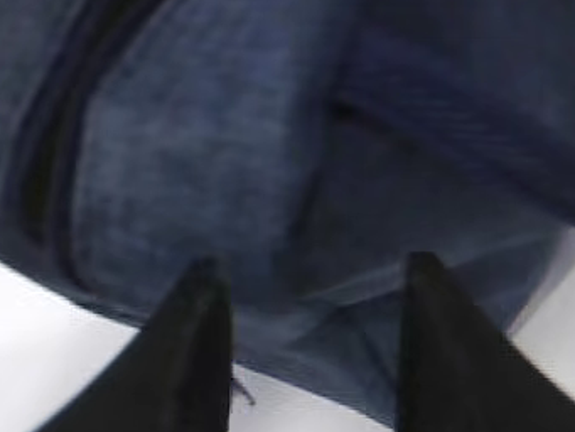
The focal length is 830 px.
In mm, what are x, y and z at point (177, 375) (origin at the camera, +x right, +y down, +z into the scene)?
(-11, 16, 87)

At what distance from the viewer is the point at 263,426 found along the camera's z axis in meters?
0.34

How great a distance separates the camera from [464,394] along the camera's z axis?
8.3 centimetres

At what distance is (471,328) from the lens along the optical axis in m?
0.10

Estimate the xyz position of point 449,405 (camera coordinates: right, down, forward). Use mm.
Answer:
(16, 19, 85)

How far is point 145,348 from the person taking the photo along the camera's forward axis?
9.3cm

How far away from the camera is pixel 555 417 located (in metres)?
0.08

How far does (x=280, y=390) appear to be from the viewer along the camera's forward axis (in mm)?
340

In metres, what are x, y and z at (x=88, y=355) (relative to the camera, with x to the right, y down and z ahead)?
(-0.093, 0.064, 0.400)

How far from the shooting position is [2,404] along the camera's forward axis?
0.42m

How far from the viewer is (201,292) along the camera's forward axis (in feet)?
0.34

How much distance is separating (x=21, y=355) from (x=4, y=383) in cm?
1.5

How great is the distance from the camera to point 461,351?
9.0cm
